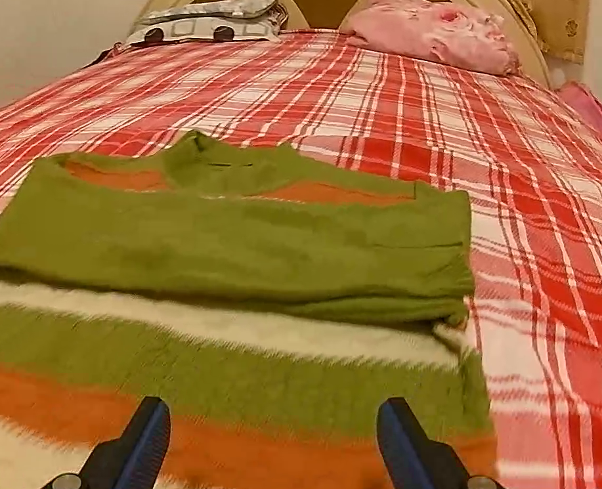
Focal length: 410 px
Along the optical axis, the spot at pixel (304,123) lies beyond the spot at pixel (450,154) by 9.9 centimetres.
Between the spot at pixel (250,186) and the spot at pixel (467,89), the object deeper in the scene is the spot at pixel (467,89).
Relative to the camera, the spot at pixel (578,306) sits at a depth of 25.7 centimetres.
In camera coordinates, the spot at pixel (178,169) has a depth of 38.4 centimetres.
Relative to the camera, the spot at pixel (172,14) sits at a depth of 132.4 centimetres.
